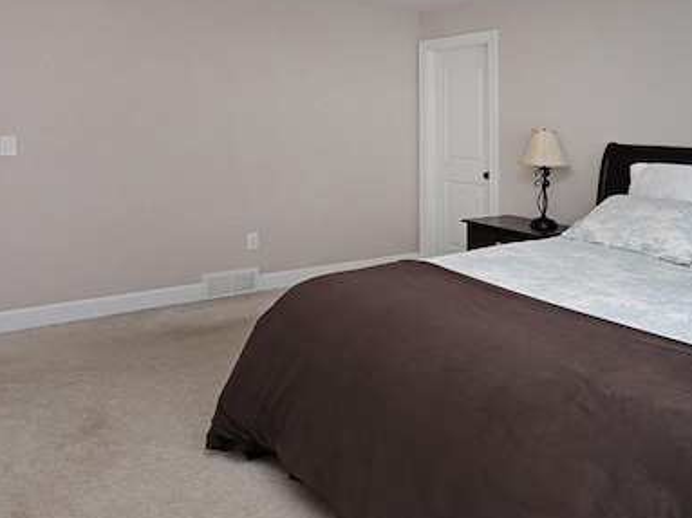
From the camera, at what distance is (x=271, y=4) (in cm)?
462

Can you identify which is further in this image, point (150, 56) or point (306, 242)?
point (306, 242)

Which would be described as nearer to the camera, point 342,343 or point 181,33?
point 342,343

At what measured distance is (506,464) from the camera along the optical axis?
1364mm

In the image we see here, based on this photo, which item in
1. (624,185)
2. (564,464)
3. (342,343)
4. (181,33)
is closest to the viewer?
(564,464)

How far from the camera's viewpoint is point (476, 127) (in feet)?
16.3

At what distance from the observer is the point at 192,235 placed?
15.0ft

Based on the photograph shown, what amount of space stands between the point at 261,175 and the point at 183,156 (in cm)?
60

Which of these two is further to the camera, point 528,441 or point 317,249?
point 317,249

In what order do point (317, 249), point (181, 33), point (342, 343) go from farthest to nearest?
point (317, 249) > point (181, 33) > point (342, 343)

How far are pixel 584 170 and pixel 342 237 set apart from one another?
206 cm

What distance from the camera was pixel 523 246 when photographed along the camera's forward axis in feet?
10.0

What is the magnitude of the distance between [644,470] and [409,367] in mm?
715

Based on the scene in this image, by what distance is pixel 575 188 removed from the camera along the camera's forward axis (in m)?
4.14

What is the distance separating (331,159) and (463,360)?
11.9ft

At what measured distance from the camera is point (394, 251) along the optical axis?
5.54 m

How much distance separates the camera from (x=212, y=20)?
4.41 meters

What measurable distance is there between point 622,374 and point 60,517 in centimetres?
178

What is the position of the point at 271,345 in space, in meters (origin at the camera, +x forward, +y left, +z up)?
(2.34, 0.26, -0.31)

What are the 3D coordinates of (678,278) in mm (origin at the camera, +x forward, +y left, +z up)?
(2383, -1334, -81)

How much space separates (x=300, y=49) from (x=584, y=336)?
374 centimetres

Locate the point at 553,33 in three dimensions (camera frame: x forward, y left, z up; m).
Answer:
(4.12, -1.44, 1.57)

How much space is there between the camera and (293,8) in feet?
15.5
